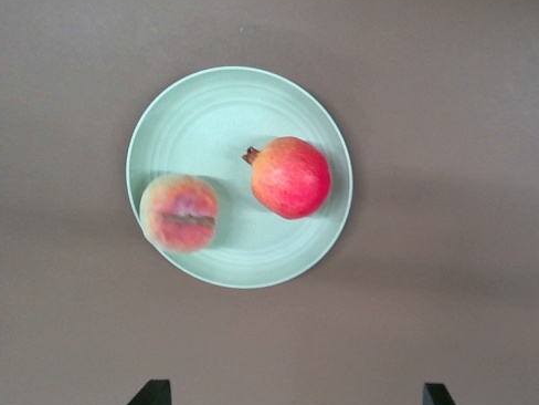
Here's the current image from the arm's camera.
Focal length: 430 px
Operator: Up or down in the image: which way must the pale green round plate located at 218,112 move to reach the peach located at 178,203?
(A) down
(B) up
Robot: (A) down
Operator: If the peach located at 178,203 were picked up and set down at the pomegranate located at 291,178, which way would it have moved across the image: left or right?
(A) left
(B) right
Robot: (B) right
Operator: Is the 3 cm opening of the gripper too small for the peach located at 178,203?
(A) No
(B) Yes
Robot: (B) Yes
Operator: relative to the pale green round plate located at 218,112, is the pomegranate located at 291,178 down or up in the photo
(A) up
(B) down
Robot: (B) down
